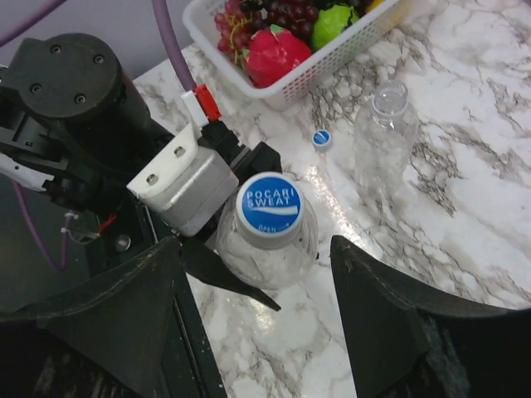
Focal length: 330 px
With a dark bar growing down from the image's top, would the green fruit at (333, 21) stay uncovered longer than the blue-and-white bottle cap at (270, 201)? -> no
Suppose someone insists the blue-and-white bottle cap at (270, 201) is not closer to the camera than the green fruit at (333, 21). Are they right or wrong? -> wrong
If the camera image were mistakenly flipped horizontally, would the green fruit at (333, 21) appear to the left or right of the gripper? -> left
